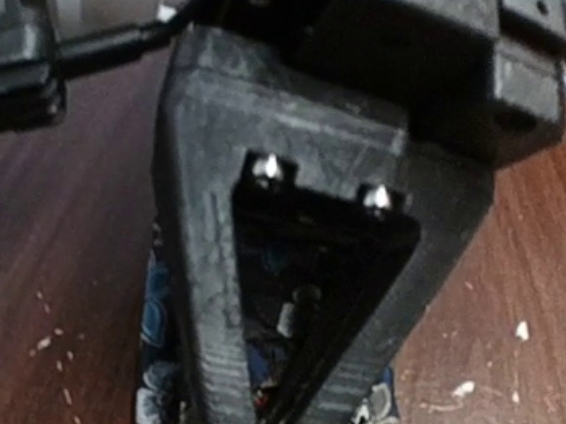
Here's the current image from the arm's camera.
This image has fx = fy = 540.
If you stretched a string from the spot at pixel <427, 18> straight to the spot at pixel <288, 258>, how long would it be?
6.2cm
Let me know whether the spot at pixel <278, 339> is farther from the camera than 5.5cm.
yes
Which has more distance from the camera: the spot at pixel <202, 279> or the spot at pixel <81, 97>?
the spot at pixel <81, 97>
